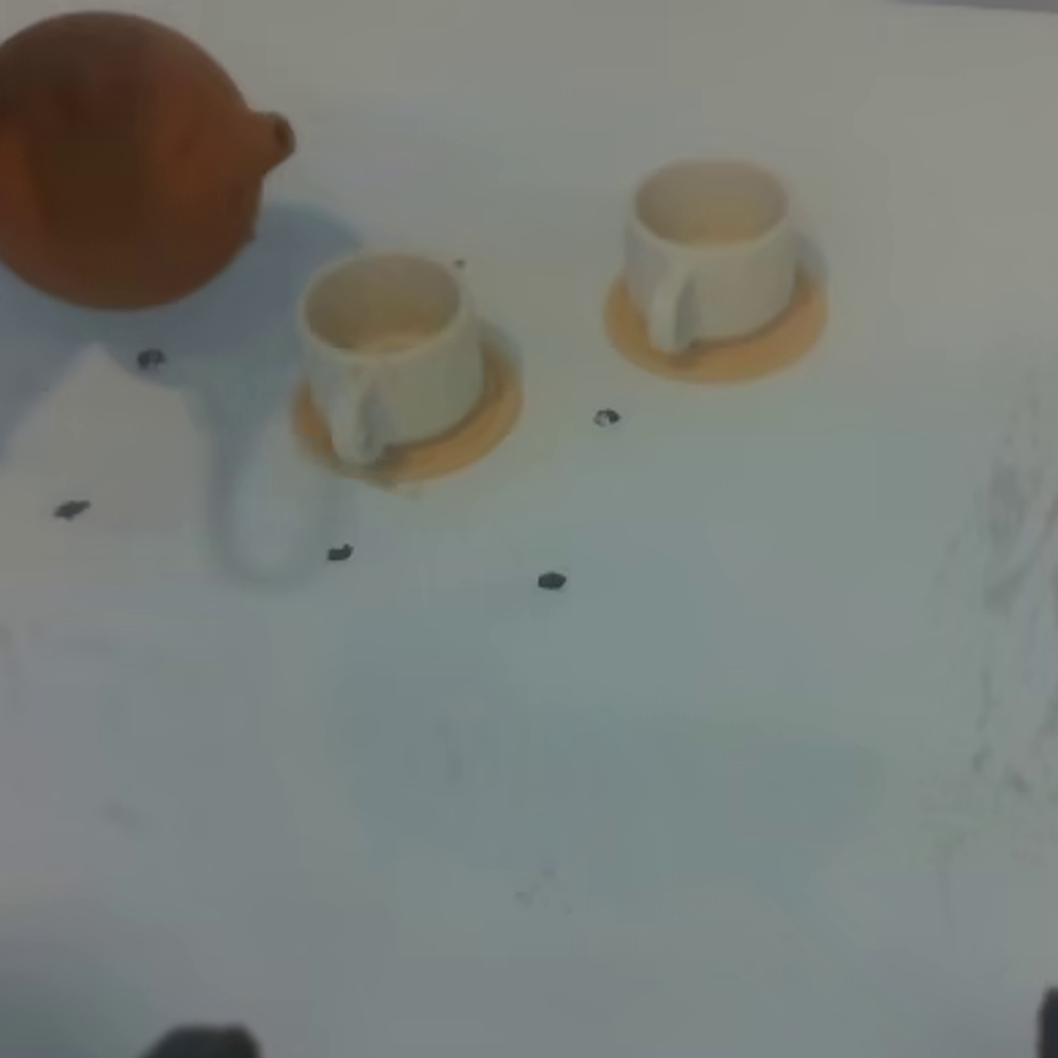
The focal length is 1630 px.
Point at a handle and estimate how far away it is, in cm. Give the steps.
Pixel: (349, 433)
Opposite edges: (350, 383), (356, 467)
Span in pixels = sqrt((356 - 350)^2 + (467 - 383)^2) = 84 px
True span ≈ 2.7 cm
Depth = focal length * true span / span in pixels = 1630 * 2.7 / 84 = 52.4 cm
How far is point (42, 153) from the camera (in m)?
0.47
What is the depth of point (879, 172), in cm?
60.9
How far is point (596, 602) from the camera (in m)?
0.48
